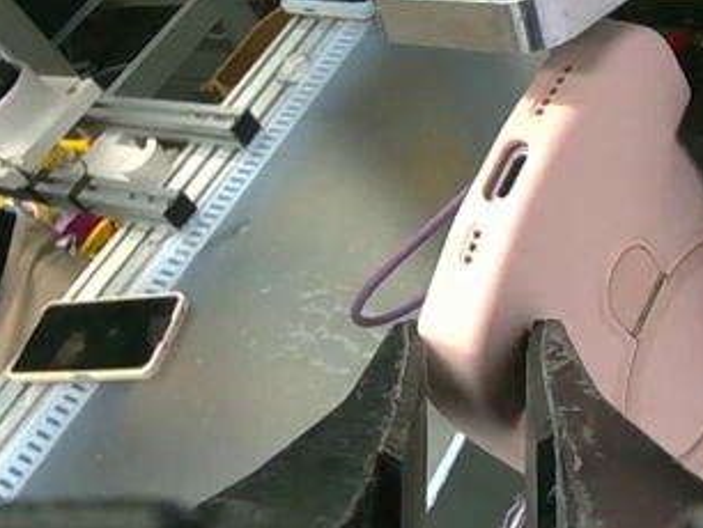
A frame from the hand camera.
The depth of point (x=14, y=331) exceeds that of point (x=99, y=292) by 13.3 cm.
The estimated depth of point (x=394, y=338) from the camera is 13.1 cm.
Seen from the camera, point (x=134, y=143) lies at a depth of 97.2 cm.
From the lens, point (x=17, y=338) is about 98.1 cm away.
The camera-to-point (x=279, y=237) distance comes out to 78.7 cm.
